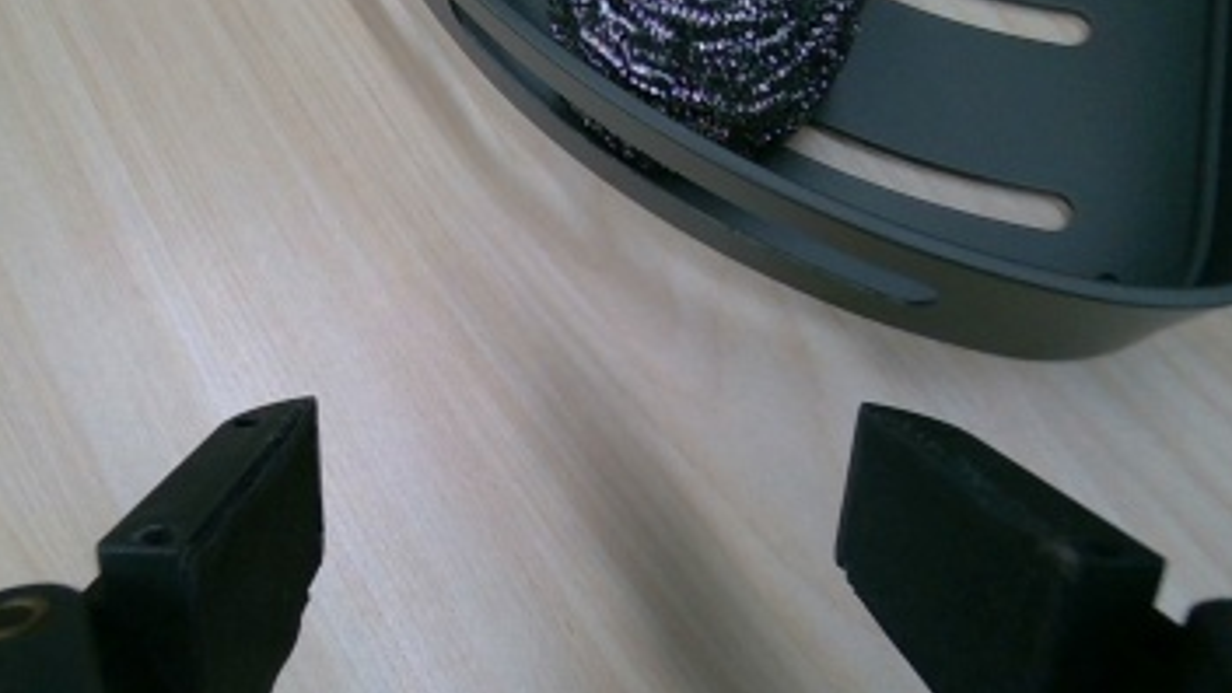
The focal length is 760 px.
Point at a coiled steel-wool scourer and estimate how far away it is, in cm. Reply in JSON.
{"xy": [722, 43], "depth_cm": 13.2}
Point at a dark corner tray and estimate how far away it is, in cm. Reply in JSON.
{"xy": [1104, 120], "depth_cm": 15.3}
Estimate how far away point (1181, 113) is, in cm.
15.0
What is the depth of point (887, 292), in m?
0.145
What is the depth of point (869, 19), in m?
0.164
